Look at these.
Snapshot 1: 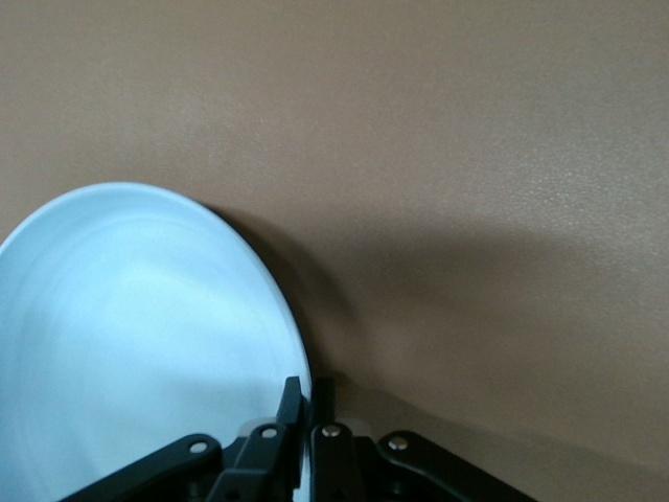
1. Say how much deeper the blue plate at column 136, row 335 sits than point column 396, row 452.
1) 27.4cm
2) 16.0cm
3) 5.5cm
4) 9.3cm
4
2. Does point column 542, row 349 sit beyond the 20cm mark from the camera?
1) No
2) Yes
1
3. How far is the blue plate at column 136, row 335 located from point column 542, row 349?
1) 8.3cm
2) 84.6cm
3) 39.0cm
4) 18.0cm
4
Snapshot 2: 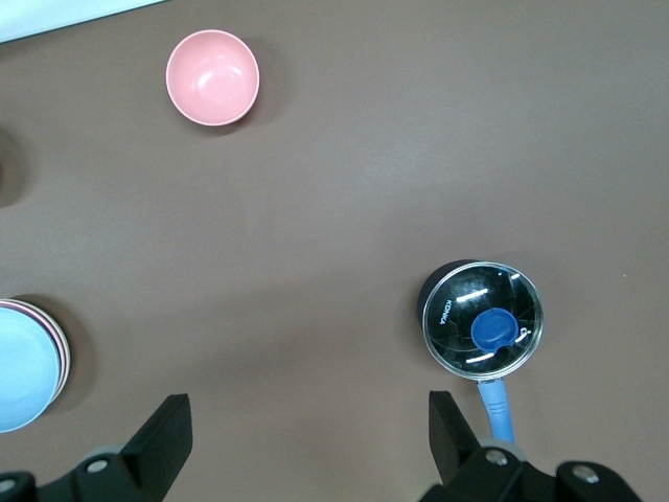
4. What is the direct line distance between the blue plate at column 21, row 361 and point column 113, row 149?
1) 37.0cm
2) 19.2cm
1
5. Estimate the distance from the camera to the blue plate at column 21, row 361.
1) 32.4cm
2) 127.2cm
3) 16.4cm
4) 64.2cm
4
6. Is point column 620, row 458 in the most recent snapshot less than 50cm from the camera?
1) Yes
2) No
2
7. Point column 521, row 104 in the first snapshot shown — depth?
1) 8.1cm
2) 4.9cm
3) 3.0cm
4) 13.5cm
4
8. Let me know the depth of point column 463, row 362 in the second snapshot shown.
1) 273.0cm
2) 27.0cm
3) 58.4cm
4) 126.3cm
3
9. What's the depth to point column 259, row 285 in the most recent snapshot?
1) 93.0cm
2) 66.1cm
2
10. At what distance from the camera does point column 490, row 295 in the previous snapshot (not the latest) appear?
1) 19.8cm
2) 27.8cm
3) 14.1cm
3
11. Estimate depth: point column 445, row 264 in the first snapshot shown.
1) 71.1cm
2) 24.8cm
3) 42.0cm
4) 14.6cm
4
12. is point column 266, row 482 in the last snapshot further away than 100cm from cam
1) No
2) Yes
1
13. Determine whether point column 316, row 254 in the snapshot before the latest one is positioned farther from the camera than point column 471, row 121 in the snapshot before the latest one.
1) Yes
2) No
1
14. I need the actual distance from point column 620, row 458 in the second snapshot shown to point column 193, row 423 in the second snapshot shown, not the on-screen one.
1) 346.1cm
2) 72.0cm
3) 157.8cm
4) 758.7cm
2
